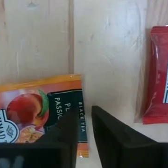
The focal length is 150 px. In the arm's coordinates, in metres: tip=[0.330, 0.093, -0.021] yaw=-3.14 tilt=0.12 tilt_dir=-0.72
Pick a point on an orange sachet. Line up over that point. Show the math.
Orange sachet: at (28, 119)
Where the gripper would land: (84, 110)
Gap right in the picture: about -0.039 m
Gap up in the picture: about -0.004 m
Picture right, in the arm's axes = (cos(yaw), sin(yaw)) = (cos(-3.14), sin(-3.14)) = (-1.000, -0.002)
Picture up, in the arm's axes = (-sin(yaw), cos(yaw)) = (0.002, -1.000)
Move = gap right * picture right + gap up * picture up = -0.039 * (-1.000, -0.002) + (-0.004) * (0.002, -1.000) = (0.039, 0.004) m
Goal = tip + move = (0.330, 0.093) + (0.039, 0.004) = (0.369, 0.097) m
Distance to move = sqrt(0.039^2 + 0.004^2) = 0.039 m
Lined up before the move (within 0.02 m)? 0.039 >= 0.02, so no
